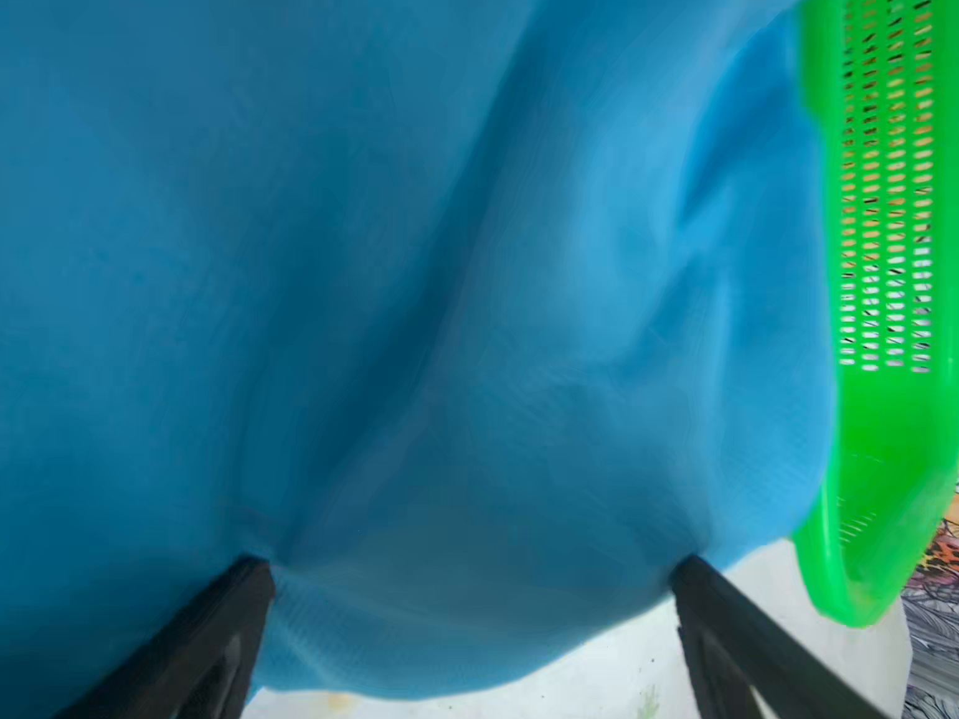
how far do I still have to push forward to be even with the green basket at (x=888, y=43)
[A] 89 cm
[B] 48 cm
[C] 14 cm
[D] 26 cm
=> [D] 26 cm
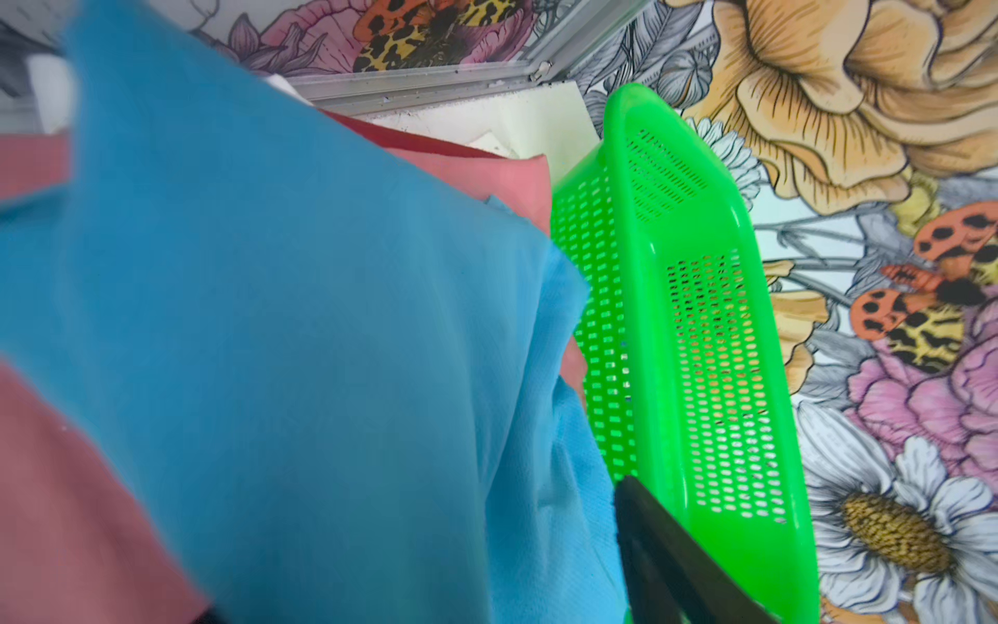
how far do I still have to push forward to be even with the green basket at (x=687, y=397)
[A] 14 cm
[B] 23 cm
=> [B] 23 cm
